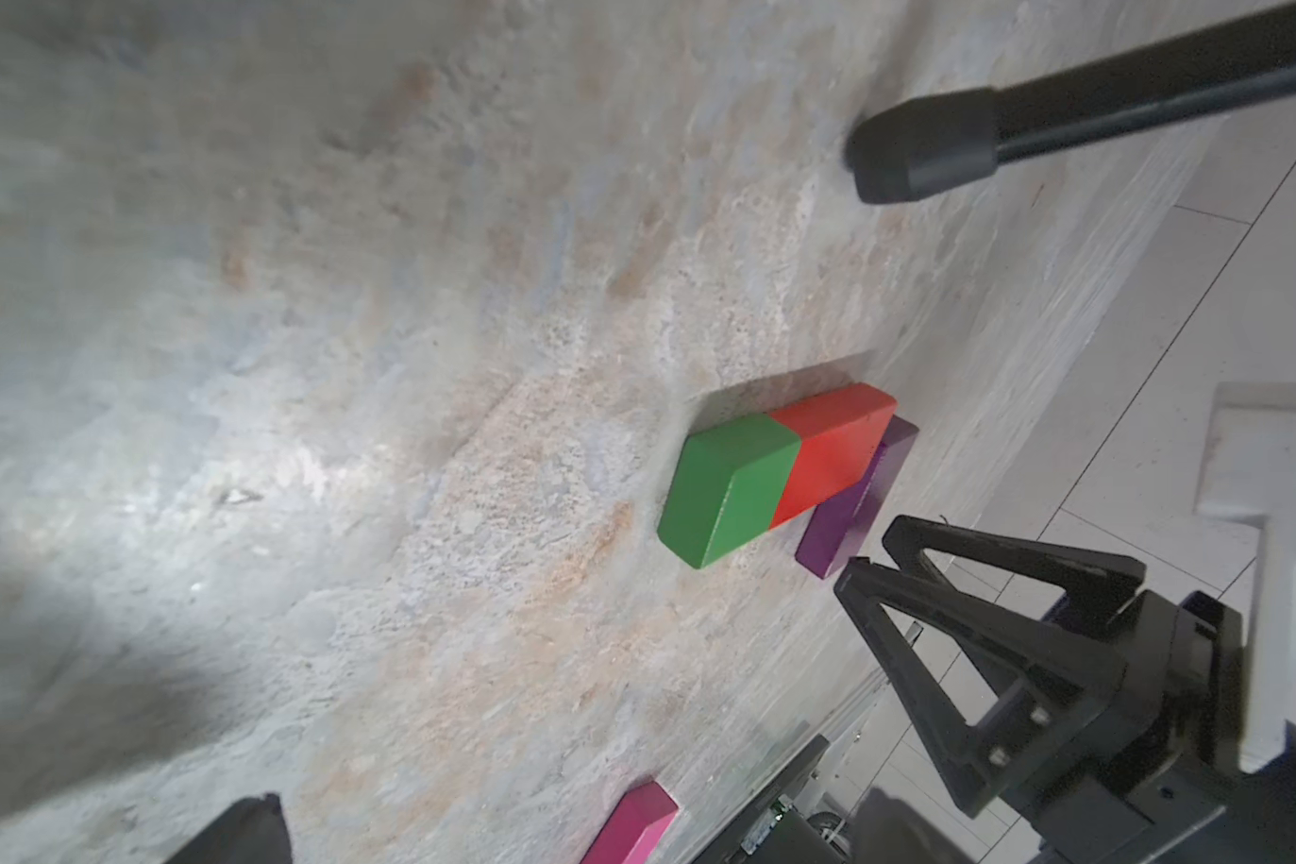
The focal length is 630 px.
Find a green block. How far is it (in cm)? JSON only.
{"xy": [733, 467], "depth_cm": 14.3}
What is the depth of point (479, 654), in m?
0.14
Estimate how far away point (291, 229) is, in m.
0.07
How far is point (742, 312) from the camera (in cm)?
14.1
